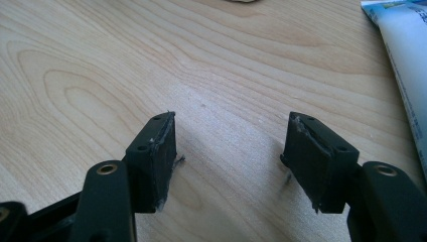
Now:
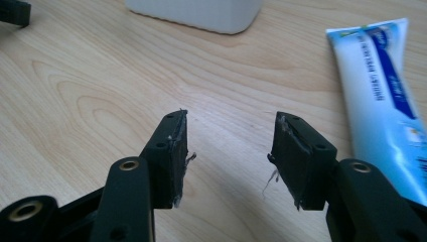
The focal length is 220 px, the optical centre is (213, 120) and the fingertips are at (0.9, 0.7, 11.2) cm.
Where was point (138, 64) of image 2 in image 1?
[127, 32]
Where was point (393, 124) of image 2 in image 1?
out of view
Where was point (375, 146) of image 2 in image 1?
out of view
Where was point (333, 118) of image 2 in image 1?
[381, 109]
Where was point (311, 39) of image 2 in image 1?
[344, 13]
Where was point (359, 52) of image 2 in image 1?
[418, 24]
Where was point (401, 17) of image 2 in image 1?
out of view
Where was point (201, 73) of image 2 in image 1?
[209, 46]
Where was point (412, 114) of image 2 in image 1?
out of view
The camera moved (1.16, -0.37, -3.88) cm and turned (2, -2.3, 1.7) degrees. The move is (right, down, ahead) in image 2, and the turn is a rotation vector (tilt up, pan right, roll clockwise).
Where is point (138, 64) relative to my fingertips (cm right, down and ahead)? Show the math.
In image 1: (127, 32)
Lens distortion: small
Corrected for the turn = (127, 32) rotated by (-2, 2.3, -1.7) degrees = (136, 44)
Shift in y = 44 - 64 = -20 px
Pixels from centre = 44 - 120 = -76 px
Depth = (focal length * move down - pixels from centre * move ahead) / shift = (220 * (-0.37) - (-76) * (-3.88)) / (-20) = (-81.4 - 294.88) / (-20) = -376.28 / (-20) = 18.8 cm
Right of the camera = (x - centre x) * depth / focal length = (138 - 213) * 18.8 / 220 = -6.4 cm
Down from the camera = (y - centre y) * depth / focal length = (64 - 120) * 18.8 / 220 = -4.8 cm
Offset = (right, down, depth) - fingertips = (-6.4, -4.8, 18.8) - (0.9, 0.7, 11.2) = (-7.3, -5.5, 7.6) cm
Between the fingers? no
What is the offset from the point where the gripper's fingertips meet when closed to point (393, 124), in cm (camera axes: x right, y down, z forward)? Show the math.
In image 1: out of view, so can't triangulate
Depth by eye ~ 11.8 cm
Right of the camera = (x - centre x) * depth / focal length = (393 - 213) * 11.8 / 220 = 9.7 cm
Down from the camera = (y - centre y) * depth / focal length = (124 - 120) * 11.8 / 220 = 0.2 cm
Offset = (right, down, depth) - fingertips = (9.7, 0.2, 11.8) - (0.9, 0.7, 11.2) = (8.8, -0.5, 0.6) cm
Between the fingers? no
